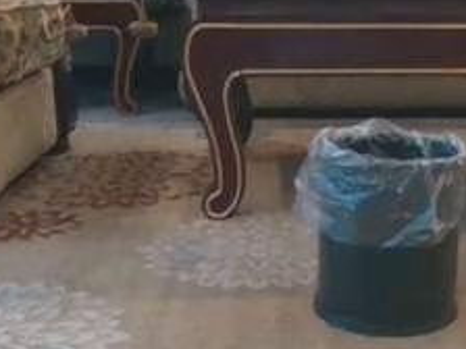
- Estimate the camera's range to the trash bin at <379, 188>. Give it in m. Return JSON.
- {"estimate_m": 1.150}
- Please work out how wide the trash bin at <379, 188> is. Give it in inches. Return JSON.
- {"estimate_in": 8.4}
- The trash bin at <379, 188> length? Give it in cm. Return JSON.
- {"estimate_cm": 35.0}
